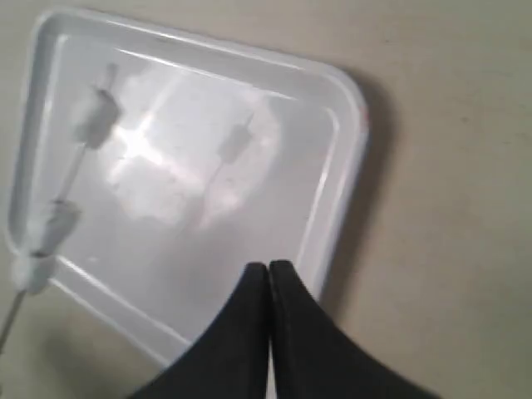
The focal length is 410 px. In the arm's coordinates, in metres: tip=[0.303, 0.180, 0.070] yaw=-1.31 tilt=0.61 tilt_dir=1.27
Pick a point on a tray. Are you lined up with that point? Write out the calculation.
Tray: at (226, 168)
Where the gripper would land, going straight down: (359, 246)
Gap right in the picture ≈ -0.077 m
Gap up in the picture ≈ 0.036 m
Picture right, in the arm's axes = (cos(yaw), sin(yaw)) = (cos(-1.31), sin(-1.31)) = (0.258, -0.966)
Picture up, in the arm's axes = (-sin(yaw), cos(yaw)) = (0.966, 0.258)
Move = gap right · picture right + gap up · picture up = -0.077 · (0.258, -0.966) + 0.036 · (0.966, 0.258) = (0.015, 0.084) m
Goal = tip + move = (0.303, 0.180) + (0.015, 0.084) = (0.318, 0.264) m
Length of the move = √(0.015² + 0.084²) = 0.085 m
Lined up (within 0.02 m)? 0.085 ≥ 0.02, so no
